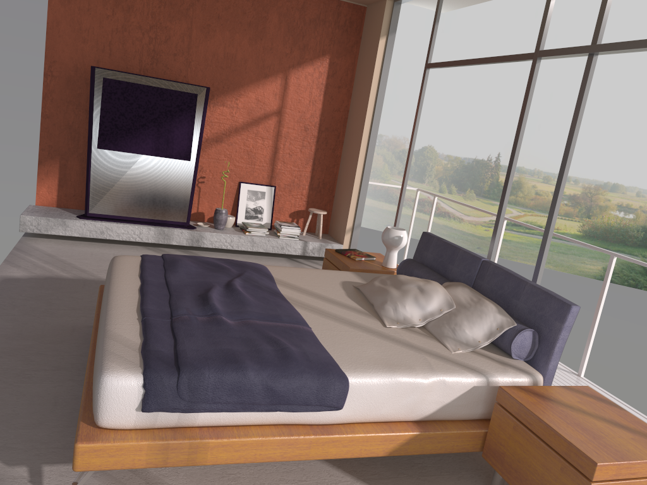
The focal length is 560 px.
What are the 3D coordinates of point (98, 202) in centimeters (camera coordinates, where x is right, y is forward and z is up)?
(-240, 598, 43)

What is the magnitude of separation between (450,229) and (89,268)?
19.5 metres

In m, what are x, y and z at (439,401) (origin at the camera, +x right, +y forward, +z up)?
(0.57, 2.75, -0.78)

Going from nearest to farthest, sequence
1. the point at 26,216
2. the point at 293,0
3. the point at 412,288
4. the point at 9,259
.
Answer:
the point at 412,288 → the point at 9,259 → the point at 26,216 → the point at 293,0

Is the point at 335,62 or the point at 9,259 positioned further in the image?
the point at 335,62

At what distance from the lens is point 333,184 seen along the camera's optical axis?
728 centimetres

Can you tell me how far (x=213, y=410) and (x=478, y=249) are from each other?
21642 millimetres

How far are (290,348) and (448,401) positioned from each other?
2.74 feet

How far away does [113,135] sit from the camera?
5.90 metres

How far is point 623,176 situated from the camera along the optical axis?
68.0 ft

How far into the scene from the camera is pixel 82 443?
2.17 m

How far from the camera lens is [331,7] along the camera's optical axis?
6.72 meters

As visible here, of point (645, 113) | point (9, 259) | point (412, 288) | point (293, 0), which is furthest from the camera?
point (645, 113)

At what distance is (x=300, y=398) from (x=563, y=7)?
22.4m

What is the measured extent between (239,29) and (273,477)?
5.26 metres

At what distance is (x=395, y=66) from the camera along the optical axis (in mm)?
23096

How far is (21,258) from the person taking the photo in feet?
17.0

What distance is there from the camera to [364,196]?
6.80 metres

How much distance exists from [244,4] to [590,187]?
1840 centimetres

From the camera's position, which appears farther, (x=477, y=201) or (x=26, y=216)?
(x=477, y=201)

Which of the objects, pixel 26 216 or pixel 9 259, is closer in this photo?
pixel 9 259

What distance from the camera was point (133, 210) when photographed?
611 centimetres

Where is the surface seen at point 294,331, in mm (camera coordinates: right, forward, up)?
(-150, 2915, -462)
